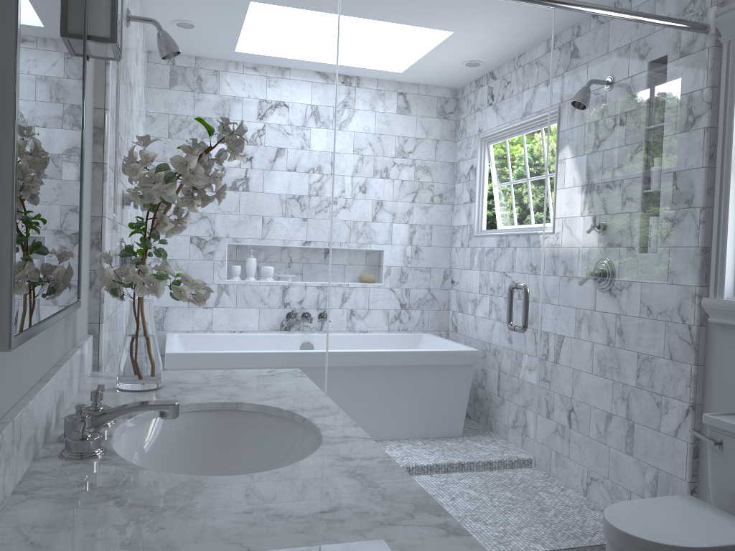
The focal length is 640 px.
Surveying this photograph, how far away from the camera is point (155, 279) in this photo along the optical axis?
1.62 metres

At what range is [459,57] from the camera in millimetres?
6822

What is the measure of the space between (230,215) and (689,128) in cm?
440

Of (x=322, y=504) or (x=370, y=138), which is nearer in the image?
(x=322, y=504)

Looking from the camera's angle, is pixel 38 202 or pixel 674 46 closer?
pixel 38 202

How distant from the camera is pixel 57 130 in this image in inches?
46.7

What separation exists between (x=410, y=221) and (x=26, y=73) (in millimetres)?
5754

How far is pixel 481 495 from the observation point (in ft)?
15.0

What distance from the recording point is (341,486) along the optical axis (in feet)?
3.36

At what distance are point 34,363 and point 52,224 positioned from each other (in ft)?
0.85

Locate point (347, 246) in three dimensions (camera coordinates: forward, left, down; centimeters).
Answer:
(636, 20, -29)

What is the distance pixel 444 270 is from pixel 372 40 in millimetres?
2737

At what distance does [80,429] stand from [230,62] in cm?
653

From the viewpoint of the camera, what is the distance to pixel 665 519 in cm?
199

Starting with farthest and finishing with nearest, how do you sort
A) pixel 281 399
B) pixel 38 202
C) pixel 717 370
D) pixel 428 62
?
pixel 428 62, pixel 717 370, pixel 281 399, pixel 38 202

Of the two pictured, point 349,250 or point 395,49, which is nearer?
point 349,250

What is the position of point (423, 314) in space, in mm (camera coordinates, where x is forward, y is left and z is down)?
(6288, -550, 386)

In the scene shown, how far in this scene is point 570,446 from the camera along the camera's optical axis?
5.03 meters

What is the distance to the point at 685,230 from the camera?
541cm

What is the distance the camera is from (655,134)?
5895mm

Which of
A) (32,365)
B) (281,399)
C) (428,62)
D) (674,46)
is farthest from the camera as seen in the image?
(428,62)

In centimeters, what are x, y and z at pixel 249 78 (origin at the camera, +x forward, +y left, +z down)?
(694, 129, -215)

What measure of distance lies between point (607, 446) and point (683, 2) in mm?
3361
